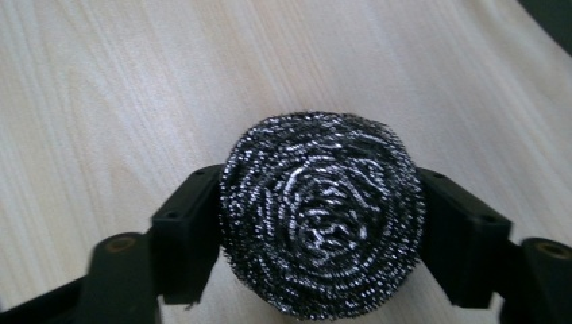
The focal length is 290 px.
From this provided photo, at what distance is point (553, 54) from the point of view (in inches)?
4.28

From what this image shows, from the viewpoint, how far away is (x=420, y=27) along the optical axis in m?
0.11

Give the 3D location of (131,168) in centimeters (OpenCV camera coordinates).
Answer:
(-6.2, 0.3, 11.7)

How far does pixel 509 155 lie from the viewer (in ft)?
0.36

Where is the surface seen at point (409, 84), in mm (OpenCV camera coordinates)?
(47, -30, 112)

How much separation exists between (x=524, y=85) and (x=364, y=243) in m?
0.10

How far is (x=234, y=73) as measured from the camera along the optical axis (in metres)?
0.12

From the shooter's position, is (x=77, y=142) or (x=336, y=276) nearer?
(x=336, y=276)

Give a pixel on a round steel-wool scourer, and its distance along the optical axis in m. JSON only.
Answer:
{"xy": [323, 215], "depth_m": 0.064}

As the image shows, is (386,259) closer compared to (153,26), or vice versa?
(386,259)

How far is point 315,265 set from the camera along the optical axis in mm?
66

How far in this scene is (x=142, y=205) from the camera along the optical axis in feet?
0.38

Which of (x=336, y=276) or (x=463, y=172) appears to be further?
(x=463, y=172)

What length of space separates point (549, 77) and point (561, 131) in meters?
0.02

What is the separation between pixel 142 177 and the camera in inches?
4.59

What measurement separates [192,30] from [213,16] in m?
0.01

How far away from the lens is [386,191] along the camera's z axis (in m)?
0.07

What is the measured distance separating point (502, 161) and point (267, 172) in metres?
0.09
